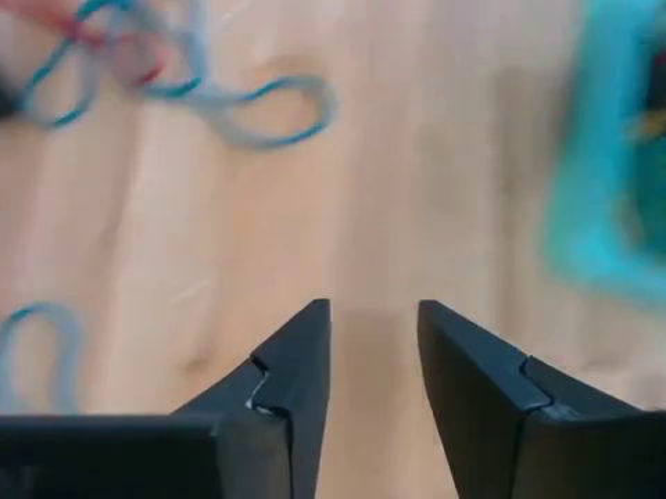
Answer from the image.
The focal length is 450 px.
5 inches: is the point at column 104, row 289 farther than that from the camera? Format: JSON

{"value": true}

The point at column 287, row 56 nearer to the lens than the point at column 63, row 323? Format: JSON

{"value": false}

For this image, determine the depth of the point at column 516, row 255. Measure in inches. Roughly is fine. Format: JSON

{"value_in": 9}

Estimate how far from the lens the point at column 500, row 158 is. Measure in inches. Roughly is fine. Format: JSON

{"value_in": 9}

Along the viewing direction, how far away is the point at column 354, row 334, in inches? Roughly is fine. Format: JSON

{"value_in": 8}

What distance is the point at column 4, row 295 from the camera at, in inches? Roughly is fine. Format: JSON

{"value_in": 8}

